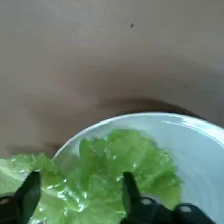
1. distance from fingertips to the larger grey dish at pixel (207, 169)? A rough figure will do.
4 inches
